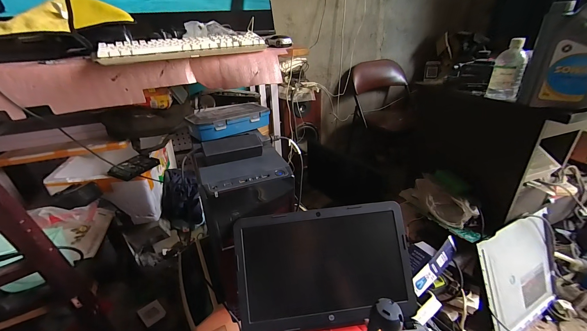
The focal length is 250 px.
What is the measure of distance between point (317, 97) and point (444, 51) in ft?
2.189

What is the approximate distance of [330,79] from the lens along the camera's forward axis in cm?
149.6

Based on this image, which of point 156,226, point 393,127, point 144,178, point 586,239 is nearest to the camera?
point 586,239

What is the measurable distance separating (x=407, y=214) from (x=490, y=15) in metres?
0.872

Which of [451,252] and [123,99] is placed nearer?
[123,99]

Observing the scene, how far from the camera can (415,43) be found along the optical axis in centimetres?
137.4

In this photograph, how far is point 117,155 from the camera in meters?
1.247

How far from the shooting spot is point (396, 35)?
1.331 m

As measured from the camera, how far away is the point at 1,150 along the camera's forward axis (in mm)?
1065

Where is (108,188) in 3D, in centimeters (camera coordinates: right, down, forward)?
(-67.8, 8.3, 92.2)

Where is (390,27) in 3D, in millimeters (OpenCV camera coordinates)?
(502, -715, 1313)

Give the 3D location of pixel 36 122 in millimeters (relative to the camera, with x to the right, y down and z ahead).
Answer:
(-1230, -207, 1207)

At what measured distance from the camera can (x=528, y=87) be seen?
1.880ft

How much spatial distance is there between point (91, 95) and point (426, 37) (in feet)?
4.868

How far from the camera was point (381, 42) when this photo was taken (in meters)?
1.361

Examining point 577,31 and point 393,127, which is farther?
point 393,127

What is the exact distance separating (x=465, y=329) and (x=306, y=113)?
1.021 metres

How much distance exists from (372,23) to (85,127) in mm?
1415

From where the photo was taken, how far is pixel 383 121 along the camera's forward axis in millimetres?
1491

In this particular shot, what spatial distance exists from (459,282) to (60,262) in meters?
1.026

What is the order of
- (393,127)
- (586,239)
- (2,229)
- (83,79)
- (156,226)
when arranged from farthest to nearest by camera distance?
(393,127), (156,226), (586,239), (83,79), (2,229)

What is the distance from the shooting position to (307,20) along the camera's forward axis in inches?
50.74

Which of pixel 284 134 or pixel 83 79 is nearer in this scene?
pixel 83 79
